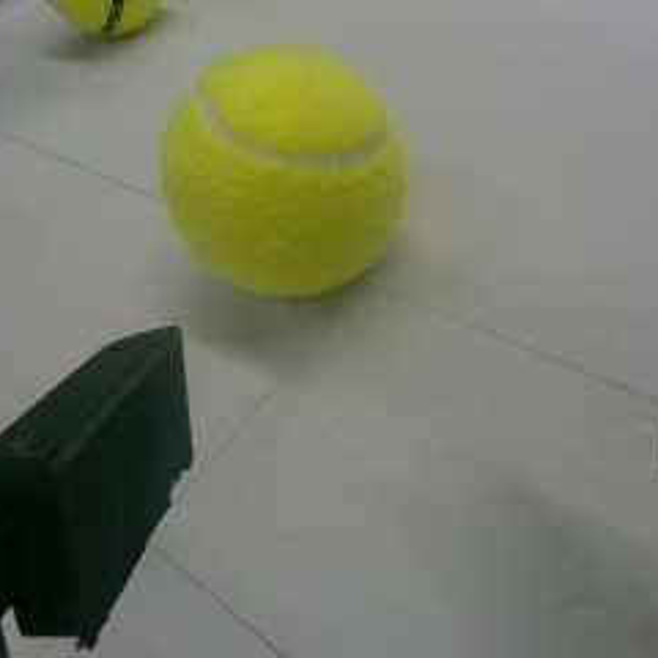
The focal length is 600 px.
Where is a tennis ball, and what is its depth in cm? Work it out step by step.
Position in the image: (283, 157)
Endpoints: (285, 47), (285, 294)
Size in the image = 294 - 47 = 247 px
Real size ≈ 6.2 cm
Depth = focal length * real size / size in the image = 600 * 6.2 / 247 = 15.1 cm
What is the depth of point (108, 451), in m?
0.069
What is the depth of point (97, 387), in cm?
7.4
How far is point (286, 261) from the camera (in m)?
0.150
